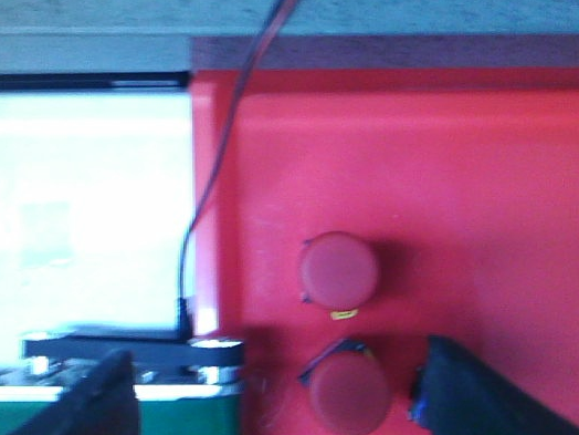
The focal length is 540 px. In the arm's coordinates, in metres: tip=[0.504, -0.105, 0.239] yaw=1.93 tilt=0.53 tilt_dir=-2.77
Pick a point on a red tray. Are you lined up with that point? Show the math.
Red tray: at (484, 180)
Going straight down, the gripper lands at: (290, 351)
Error right in the picture ≈ 0.119 m
Error up in the picture ≈ 0.098 m
Picture right, in the arm's axes = (cos(yaw), sin(yaw)) = (cos(1.93), sin(1.93)) = (-0.352, 0.936)
Picture up, in the arm's axes = (-sin(yaw), cos(yaw)) = (-0.936, -0.352)
Move = error right * picture right + error up * picture up = 0.119 * (-0.352, 0.936) + 0.098 * (-0.936, -0.352) = (-0.134, 0.077) m
Target = tip + move = (0.504, -0.105) + (-0.134, 0.077) = (0.370, -0.028) m
Distance to move = sqrt((-0.134)^2 + 0.077^2) = 0.155 m
Lined up (within 0.02 m)? 0.155 >= 0.02, so no
